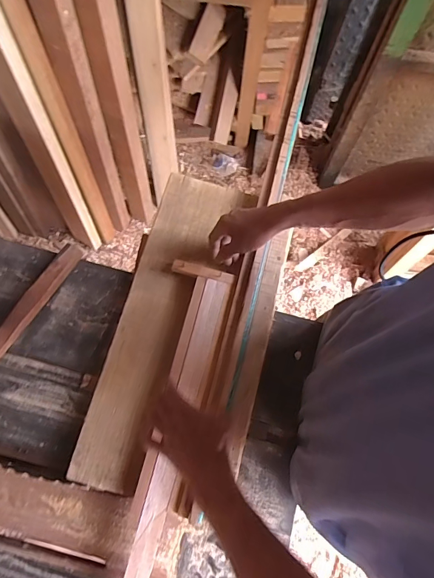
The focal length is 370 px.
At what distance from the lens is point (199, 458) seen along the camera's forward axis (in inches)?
16.83

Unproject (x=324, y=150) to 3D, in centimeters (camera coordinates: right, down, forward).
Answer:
(46.4, -59.7, 159.4)

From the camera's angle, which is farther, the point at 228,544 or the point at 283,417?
the point at 283,417

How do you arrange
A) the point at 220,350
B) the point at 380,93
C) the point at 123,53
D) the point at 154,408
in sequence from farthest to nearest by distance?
1. the point at 380,93
2. the point at 123,53
3. the point at 220,350
4. the point at 154,408

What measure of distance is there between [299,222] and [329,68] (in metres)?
1.24

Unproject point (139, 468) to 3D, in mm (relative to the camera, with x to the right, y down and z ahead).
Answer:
(-118, 273, 564)

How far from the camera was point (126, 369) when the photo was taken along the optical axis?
1.958 ft

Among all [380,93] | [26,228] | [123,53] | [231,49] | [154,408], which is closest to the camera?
[154,408]

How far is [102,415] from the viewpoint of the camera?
576 mm

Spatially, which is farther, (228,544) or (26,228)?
(26,228)

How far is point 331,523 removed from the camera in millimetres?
434

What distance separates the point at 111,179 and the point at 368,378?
1.12 meters

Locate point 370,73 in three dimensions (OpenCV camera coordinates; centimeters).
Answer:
(43.8, -61.4, 105.5)

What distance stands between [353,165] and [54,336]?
1.32m

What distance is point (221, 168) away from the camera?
1586mm

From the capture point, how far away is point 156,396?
21.05 inches

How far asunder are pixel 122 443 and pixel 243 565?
0.28 meters

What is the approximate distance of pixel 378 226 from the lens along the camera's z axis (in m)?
0.45

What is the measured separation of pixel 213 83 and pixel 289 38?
35.1 cm

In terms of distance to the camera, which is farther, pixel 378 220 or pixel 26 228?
pixel 26 228

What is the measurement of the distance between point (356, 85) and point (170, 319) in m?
1.01

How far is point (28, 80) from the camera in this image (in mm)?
848

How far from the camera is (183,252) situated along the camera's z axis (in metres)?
0.66
